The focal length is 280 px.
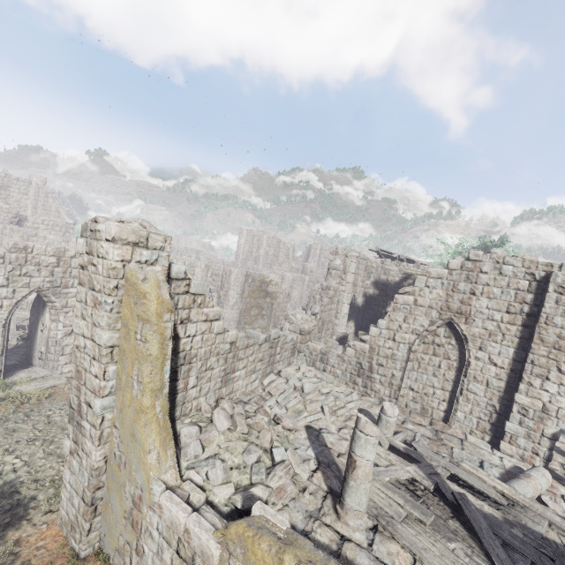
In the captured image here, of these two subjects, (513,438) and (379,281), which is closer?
(513,438)

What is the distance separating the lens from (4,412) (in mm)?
10469

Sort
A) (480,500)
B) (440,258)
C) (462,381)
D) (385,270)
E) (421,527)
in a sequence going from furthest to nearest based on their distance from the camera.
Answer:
(440,258), (385,270), (462,381), (480,500), (421,527)

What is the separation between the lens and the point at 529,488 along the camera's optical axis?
781 cm

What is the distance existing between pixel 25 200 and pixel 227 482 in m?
42.5

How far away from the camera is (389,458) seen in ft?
27.1

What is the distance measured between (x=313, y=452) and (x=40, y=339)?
1363cm

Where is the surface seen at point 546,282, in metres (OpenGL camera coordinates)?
(9.25, -0.02, -9.88)

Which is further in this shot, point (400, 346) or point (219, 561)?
point (400, 346)

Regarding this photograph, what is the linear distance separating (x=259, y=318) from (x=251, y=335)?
15262 mm

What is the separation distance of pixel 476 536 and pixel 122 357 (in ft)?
28.0

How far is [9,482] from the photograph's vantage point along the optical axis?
7.74 m

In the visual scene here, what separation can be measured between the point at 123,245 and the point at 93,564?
270 inches

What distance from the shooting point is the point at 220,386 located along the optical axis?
31.8 feet

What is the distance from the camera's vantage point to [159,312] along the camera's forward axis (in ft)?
18.7

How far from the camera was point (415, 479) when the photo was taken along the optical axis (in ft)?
25.1

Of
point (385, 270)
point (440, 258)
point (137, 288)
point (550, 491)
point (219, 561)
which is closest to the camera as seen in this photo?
point (219, 561)

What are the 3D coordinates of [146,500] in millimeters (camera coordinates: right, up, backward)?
(-2648, -4242, -5484)

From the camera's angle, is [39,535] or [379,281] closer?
[39,535]

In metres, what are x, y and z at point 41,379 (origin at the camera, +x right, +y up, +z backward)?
(-10.99, -4.42, -12.91)

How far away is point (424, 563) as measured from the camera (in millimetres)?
5480

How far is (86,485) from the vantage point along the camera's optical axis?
616 cm

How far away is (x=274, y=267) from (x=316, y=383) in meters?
35.1
